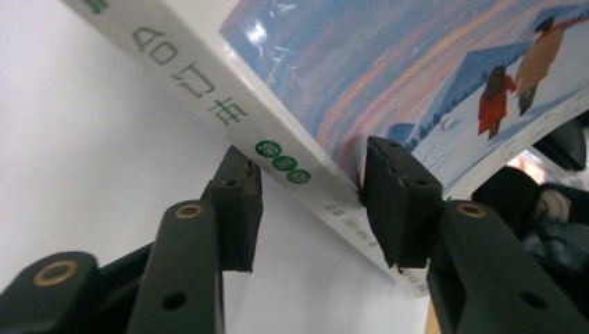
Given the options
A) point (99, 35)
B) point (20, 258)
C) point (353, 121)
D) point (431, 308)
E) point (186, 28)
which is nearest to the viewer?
point (186, 28)

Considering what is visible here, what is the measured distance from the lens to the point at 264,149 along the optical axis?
87 mm

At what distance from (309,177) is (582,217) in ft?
1.255

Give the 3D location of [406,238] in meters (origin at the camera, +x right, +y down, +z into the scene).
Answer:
(0.029, 0.018, 0.077)

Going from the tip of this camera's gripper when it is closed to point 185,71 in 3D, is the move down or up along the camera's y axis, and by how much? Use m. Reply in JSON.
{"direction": "up", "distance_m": 0.029}

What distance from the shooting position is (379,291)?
18.8cm

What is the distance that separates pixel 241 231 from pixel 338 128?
0.155ft

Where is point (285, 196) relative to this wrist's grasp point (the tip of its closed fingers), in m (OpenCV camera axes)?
(-0.015, 0.010, 0.067)

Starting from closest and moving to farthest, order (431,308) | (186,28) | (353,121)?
(186,28) < (353,121) < (431,308)

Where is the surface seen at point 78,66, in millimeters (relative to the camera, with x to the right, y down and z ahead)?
(-113, -53, 156)

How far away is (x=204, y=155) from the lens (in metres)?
0.169

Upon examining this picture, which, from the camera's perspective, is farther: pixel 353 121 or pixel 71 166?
pixel 71 166

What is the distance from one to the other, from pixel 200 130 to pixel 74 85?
6.5cm

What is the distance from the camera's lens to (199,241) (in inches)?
2.44

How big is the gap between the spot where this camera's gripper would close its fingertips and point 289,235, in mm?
71

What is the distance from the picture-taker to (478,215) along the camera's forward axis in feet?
0.232

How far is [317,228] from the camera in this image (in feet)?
0.600

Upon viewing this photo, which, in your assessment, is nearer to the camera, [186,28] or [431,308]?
[186,28]

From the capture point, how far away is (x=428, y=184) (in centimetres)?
7.4

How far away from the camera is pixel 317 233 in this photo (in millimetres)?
182

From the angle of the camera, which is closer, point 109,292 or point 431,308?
point 109,292

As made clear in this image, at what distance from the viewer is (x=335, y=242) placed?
185 millimetres

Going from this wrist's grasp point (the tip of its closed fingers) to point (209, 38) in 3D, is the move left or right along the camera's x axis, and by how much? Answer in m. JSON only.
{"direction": "left", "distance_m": 0.027}

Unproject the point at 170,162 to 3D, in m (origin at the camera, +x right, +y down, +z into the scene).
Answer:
(-0.066, -0.003, 0.161)

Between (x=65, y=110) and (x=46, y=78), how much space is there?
0.019 m

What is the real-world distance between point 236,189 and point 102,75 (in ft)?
0.438

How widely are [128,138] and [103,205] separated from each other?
0.036 meters
